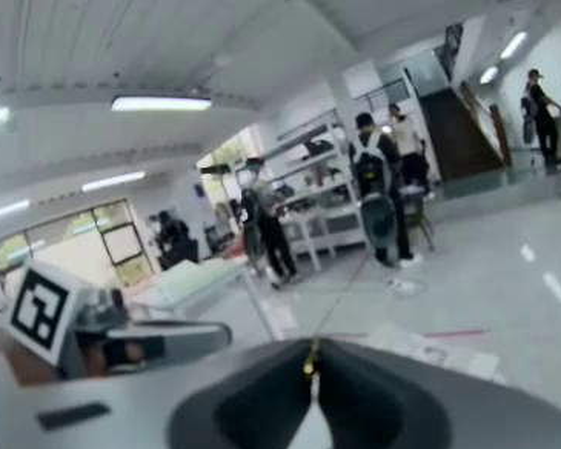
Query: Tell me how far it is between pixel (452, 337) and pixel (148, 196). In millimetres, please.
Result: 7054mm.
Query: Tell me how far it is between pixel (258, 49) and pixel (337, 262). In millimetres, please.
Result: 2972mm.
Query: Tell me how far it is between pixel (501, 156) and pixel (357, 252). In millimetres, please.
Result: 3798mm.
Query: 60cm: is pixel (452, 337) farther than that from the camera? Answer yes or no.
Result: Yes.
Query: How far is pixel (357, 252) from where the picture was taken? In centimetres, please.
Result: 307.7cm.
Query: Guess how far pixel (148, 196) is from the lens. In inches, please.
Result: 240.2in.
